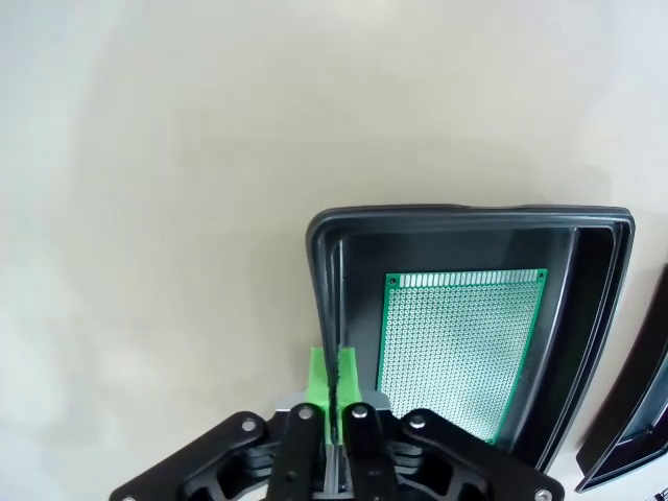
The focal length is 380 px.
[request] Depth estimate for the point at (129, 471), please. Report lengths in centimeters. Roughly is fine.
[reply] 20 cm from the camera.
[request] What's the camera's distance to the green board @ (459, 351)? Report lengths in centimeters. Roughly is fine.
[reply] 17 cm, roughly.
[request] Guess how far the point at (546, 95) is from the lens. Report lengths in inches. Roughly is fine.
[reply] Approximately 5 in.
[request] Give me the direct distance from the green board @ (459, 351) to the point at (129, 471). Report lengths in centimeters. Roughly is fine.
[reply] Close to 22 cm.
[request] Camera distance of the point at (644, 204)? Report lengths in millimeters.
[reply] Roughly 153 mm.
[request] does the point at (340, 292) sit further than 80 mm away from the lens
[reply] yes
